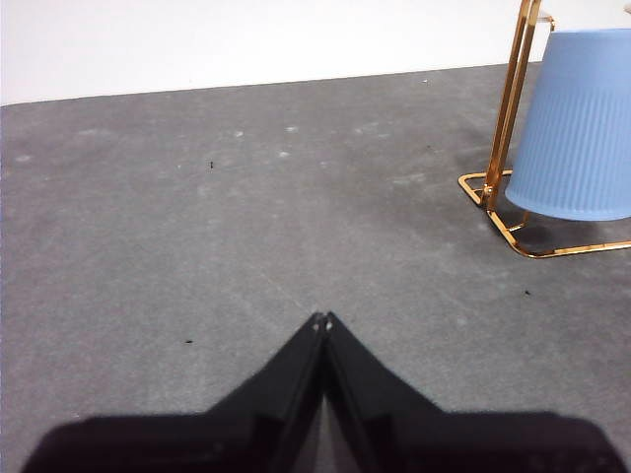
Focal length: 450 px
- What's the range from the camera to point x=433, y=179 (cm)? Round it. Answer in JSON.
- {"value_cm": 43}
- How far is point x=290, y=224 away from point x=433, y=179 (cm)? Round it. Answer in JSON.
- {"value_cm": 15}
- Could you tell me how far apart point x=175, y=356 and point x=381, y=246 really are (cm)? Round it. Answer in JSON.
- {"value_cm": 17}
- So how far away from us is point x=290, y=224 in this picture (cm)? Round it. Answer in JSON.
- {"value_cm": 37}
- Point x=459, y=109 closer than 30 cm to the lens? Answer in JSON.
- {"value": false}
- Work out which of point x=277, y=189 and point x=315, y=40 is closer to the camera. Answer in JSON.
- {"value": "point x=277, y=189"}
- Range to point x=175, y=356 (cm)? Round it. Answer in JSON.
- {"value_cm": 26}
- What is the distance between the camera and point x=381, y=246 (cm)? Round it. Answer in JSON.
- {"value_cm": 34}
